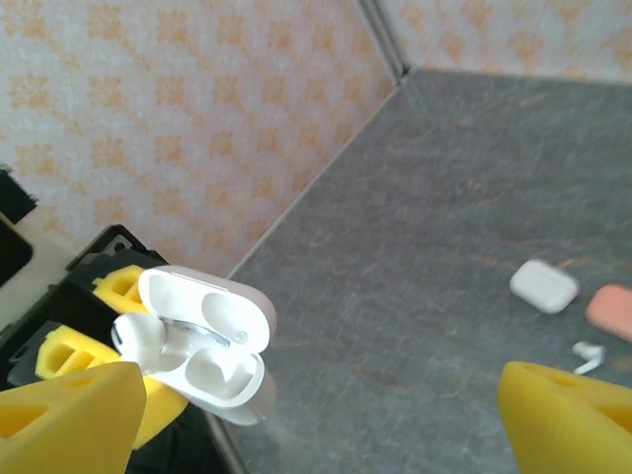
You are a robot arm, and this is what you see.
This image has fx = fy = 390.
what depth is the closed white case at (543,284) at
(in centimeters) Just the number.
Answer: 40.1
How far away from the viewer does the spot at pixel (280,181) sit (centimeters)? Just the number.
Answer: 81.3
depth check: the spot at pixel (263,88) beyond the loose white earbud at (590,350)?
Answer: yes
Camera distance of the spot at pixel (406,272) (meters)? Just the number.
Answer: 0.527
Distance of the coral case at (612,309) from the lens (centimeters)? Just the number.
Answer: 35.7
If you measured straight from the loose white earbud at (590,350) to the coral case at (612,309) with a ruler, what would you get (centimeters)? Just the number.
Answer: 4.3
